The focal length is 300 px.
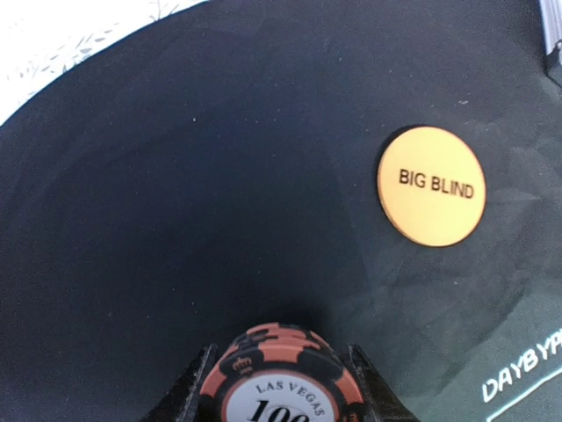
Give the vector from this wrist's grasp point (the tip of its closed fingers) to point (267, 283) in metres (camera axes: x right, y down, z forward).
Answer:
(-0.004, -0.024, 0.015)

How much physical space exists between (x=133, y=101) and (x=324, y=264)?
11.2cm

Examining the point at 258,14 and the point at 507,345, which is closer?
the point at 507,345

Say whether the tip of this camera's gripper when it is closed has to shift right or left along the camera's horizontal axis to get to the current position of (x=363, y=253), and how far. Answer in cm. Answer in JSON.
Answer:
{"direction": "right", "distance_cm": 3.1}

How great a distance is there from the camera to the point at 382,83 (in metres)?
0.116

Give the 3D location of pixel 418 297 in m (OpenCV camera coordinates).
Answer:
(0.054, 0.035, 0.103)

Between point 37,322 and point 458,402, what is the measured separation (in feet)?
0.674

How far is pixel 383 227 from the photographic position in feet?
0.355

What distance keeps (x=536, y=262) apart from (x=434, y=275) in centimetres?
5.7

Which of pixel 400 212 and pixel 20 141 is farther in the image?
pixel 20 141

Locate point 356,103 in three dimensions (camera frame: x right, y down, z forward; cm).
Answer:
(3.2, -4.3, 11.6)

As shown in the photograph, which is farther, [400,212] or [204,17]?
[204,17]

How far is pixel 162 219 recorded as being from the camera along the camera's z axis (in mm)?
115

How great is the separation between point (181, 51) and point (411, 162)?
11.6cm

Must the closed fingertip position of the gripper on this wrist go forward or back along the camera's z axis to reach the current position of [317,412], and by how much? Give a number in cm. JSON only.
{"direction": "back", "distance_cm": 3.7}

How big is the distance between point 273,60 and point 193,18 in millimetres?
53

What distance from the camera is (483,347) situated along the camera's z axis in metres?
0.097

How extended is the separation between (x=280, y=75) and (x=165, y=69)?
2.18 inches

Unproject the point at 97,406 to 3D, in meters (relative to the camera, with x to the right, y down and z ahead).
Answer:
(-0.088, 0.097, 0.105)

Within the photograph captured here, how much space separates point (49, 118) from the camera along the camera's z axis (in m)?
0.128

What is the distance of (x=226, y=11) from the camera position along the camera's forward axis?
128 millimetres

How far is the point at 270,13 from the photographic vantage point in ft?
0.413

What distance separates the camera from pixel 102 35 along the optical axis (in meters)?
0.135

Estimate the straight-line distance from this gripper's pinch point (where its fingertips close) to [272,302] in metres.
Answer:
0.021

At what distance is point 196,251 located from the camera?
0.112m
